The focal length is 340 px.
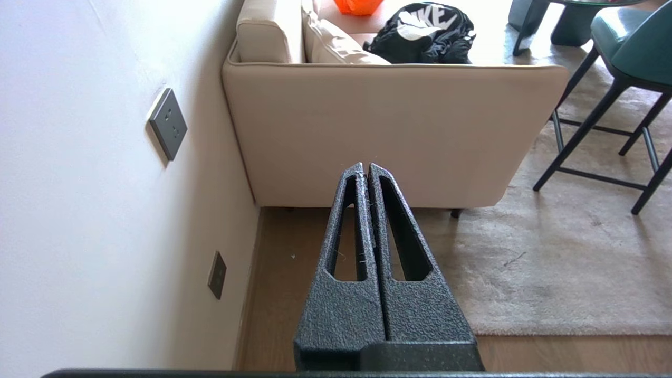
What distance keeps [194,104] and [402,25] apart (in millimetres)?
850

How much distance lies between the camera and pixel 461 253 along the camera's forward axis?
123.1cm

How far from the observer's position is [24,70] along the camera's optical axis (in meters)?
0.290

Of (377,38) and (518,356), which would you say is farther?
(377,38)

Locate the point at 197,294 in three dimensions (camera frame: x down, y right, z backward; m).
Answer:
(0.208, -0.273, -0.669)

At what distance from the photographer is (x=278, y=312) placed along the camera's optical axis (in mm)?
1093

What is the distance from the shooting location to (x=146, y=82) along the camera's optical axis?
1.584ft

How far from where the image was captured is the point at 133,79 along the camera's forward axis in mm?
450

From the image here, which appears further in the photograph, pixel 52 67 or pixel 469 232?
pixel 469 232

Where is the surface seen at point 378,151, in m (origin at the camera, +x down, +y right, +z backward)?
(-0.105, 0.119, -0.980)

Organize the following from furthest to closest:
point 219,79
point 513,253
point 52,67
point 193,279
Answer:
1. point 513,253
2. point 219,79
3. point 193,279
4. point 52,67

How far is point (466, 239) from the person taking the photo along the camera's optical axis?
4.159 ft

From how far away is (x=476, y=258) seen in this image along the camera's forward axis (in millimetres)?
1216

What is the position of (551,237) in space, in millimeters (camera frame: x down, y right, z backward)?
(183, 806, -1280)

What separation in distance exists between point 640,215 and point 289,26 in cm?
149.9

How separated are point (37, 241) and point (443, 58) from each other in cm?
117.4

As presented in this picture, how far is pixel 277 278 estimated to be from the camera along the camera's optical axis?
3.834 feet

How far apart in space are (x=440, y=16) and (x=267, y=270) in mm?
1131

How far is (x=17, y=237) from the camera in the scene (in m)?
0.283

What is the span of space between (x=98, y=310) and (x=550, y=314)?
121.9cm

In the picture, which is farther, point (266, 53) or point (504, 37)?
point (504, 37)

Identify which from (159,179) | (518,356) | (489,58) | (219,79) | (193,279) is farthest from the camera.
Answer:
(489,58)

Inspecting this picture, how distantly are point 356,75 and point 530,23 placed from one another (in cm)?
202.5
